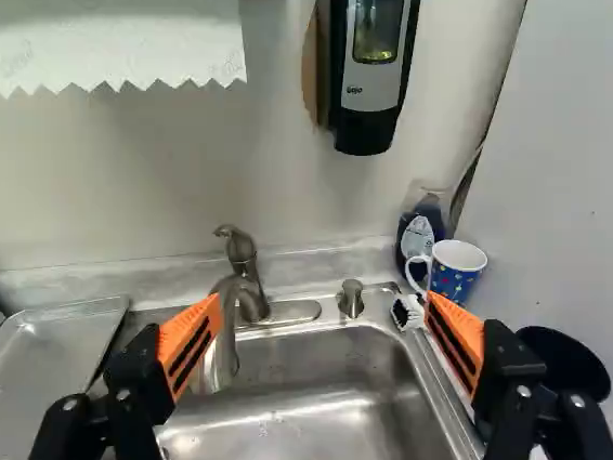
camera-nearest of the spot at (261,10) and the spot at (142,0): the spot at (142,0)
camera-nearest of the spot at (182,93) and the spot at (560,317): the spot at (560,317)
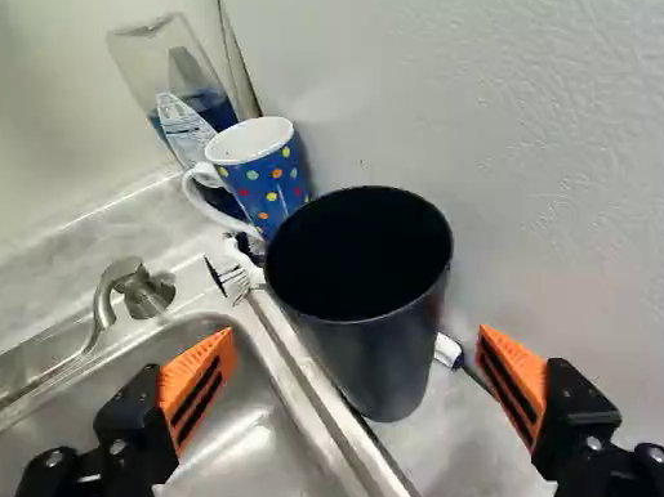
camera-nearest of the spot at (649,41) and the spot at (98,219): the spot at (649,41)
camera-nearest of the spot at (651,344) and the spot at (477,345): the spot at (651,344)
